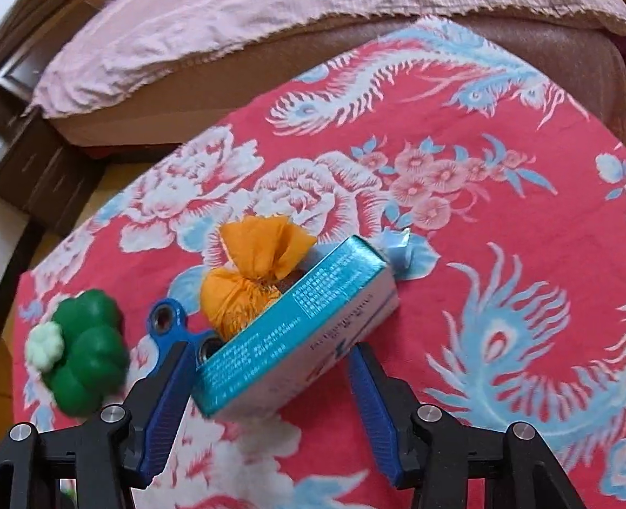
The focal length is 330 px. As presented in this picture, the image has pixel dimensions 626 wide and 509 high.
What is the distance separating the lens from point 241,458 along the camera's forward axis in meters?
0.142

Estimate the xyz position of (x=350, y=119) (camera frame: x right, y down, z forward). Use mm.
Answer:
(28, -94, 221)

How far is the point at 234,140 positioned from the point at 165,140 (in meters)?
0.887

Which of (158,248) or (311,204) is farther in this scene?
(158,248)

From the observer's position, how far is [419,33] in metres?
0.250

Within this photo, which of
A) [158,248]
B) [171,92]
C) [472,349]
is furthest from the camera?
[171,92]

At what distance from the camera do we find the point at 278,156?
227 millimetres

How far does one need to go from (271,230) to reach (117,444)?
0.121m

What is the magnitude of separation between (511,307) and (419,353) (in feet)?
0.164

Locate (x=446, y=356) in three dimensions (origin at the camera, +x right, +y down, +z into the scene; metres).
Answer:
(0.061, 0.045, 0.137)

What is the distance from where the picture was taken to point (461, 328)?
0.461ft

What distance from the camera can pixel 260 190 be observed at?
217 mm

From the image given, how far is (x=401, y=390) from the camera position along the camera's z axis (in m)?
0.089

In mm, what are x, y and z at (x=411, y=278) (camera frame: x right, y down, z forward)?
(49, 12, 159)

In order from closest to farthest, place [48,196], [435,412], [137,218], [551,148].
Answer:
1. [435,412]
2. [551,148]
3. [137,218]
4. [48,196]

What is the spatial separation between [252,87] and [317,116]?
52.8 centimetres

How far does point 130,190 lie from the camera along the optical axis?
10.72 inches

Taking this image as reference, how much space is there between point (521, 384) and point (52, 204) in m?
1.653

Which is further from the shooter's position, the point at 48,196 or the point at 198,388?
the point at 48,196

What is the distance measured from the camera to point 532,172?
16.1 cm

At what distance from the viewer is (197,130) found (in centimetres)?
88.5

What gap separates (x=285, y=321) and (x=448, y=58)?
0.806 ft

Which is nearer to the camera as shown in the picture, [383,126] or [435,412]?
[435,412]
